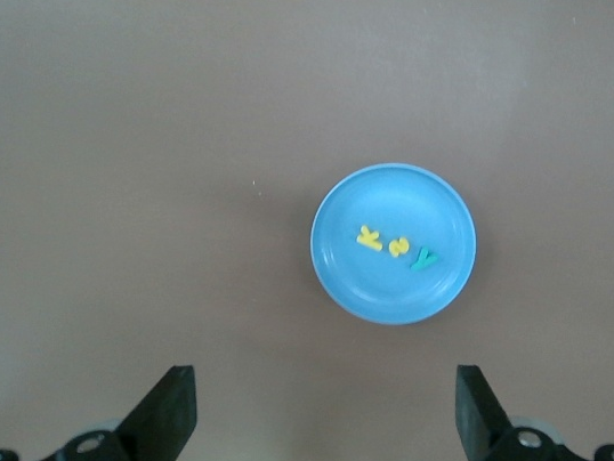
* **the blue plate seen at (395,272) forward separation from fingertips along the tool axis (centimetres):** 39.0
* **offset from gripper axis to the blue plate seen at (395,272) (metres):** 0.060 right / 0.053 down
